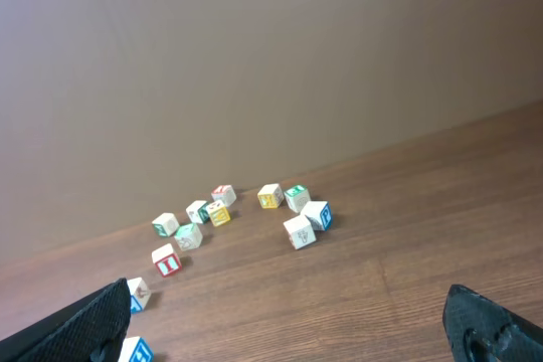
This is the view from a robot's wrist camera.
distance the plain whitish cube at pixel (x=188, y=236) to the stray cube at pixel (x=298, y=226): 187 millimeters
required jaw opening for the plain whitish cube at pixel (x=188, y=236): 39 millimeters
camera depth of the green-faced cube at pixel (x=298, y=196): 502 millimeters
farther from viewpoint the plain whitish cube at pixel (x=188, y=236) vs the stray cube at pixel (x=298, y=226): The plain whitish cube
